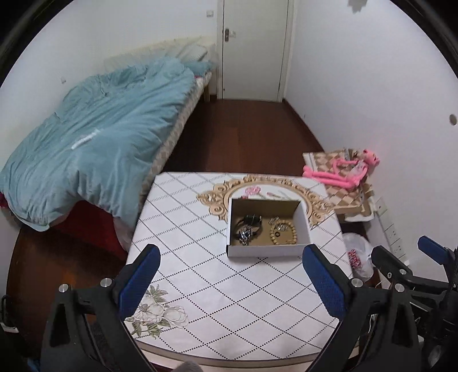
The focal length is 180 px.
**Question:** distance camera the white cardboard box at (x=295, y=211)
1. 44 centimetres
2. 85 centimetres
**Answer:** 1

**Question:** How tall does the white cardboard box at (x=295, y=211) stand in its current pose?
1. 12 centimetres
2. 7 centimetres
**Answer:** 2

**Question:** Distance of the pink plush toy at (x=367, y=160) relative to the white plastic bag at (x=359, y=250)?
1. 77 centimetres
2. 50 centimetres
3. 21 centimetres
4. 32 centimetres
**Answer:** 2

